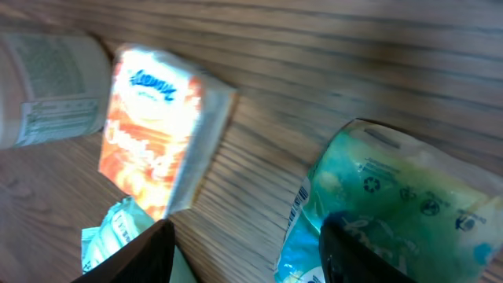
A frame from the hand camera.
Measuring distance in pixels from the image's bottom edge, which of the orange Kleenex packet near (171, 101) or the teal packet near (413, 200) is closer? the teal packet
Would a small pan to the right move the orange Kleenex packet near (171, 101) closer to the edge of the picture? yes
Is the claim 'the teal packet near (413, 200) is nearer the camera than the bottle near (55, 63)' false? no
If a tool must reach the teal packet near (413, 200) from the side facing the orange Kleenex packet near (171, 101), is that right or left, from the camera's view? left
For a time-of-flight sensor at the lens, would the teal packet near (413, 200) or the bottle near (55, 63) return its echo earlier? Answer the teal packet near (413, 200) or the bottle near (55, 63). the teal packet
If the picture were mirrored vertically, on which side of the bottle near (55, 63) would the teal packet near (413, 200) show up, right or left? right
